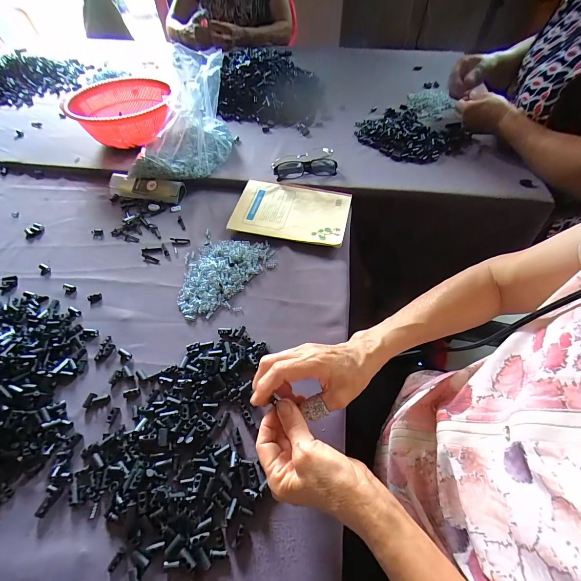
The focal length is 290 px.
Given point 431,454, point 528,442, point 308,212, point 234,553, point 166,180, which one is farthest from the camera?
point 166,180

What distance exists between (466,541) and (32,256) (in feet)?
2.385

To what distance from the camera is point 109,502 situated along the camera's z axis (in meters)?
0.299

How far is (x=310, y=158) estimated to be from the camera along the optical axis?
0.614 meters

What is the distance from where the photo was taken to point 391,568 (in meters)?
0.205

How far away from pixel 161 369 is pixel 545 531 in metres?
0.389

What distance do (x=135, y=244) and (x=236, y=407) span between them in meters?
0.359

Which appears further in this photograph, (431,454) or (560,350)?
(431,454)

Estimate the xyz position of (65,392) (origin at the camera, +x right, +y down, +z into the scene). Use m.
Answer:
(-0.285, 0.129, 0.368)

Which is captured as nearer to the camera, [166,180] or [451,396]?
[451,396]

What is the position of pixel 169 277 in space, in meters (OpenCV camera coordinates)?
(-0.200, -0.022, 0.479)

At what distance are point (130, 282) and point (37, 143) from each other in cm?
59.4

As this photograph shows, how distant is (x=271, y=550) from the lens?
10.85 inches

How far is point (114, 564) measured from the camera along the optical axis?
27.3 centimetres

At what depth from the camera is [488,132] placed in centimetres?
65.8

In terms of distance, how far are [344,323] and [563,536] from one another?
273 millimetres

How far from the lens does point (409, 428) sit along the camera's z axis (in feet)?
1.092

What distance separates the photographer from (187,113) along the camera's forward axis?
563 mm

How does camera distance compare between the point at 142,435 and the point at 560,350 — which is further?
the point at 142,435

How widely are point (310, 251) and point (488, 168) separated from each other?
17.06 inches

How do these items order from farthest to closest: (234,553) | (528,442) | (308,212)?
(308,212) → (234,553) → (528,442)

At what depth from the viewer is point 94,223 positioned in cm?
56.0

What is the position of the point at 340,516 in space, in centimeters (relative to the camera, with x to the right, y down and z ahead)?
(3.8, 17.2, 22.2)
